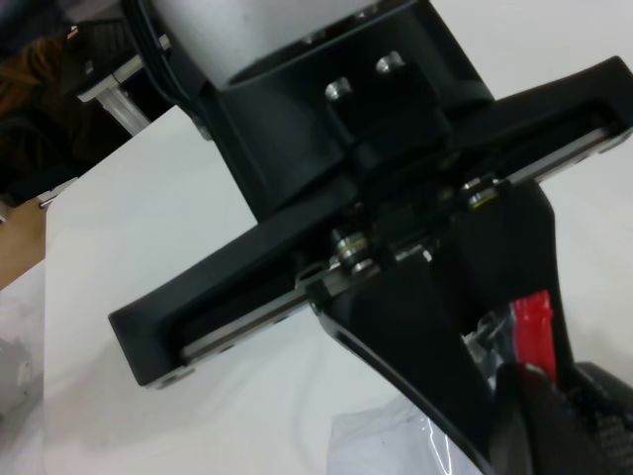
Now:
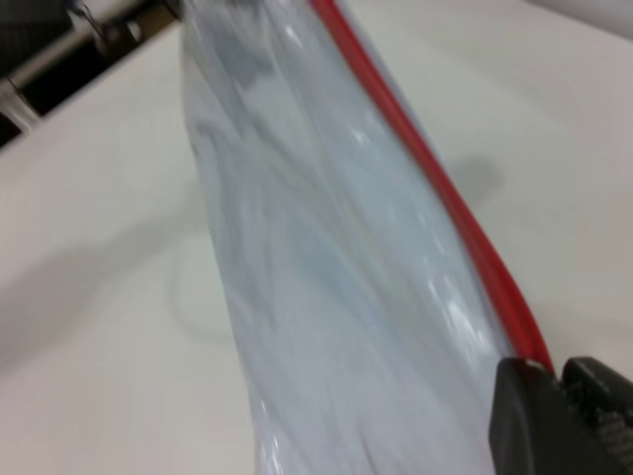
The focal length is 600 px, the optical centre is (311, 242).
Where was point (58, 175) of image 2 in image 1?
[188, 194]
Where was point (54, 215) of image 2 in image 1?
[185, 236]
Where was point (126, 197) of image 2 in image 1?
hidden
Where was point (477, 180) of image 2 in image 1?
out of view
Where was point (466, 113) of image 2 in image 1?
out of view
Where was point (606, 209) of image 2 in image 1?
out of view
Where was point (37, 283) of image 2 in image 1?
hidden
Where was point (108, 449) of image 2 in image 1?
out of view
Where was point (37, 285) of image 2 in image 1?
hidden
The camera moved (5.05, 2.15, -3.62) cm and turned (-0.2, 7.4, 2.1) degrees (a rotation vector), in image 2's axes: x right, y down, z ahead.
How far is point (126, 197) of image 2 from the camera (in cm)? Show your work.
In image 1: hidden, so can't triangulate
Depth ≈ 47.4 cm
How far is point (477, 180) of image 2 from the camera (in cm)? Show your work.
In image 1: out of view, so can't triangulate
Depth ≈ 33.0 cm
